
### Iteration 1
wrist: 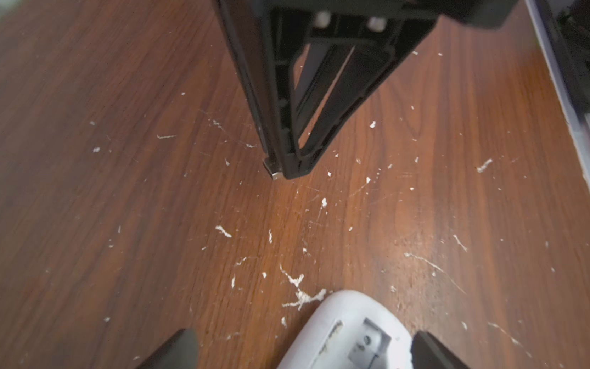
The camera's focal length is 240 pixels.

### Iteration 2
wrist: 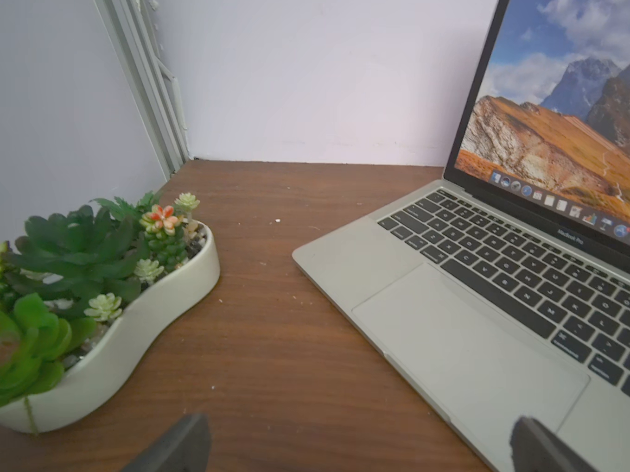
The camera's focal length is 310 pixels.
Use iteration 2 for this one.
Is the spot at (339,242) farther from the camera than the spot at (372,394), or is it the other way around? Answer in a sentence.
The more distant is the spot at (339,242).
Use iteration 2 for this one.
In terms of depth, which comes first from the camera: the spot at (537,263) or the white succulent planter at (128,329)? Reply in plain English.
The white succulent planter at (128,329), by the look of it.
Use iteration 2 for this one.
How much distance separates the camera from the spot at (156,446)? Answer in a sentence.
It's about 83 millimetres away.
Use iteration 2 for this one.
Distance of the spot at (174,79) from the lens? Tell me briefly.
Close to 501 millimetres.
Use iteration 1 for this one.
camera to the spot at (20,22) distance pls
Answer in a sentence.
The spot at (20,22) sits about 244 millimetres away.
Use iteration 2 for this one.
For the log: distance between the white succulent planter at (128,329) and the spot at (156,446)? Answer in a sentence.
They're about 169 millimetres apart.
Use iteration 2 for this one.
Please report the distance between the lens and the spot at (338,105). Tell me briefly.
478 millimetres or so.
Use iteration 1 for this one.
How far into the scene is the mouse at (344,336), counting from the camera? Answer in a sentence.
I'd estimate 110 millimetres.
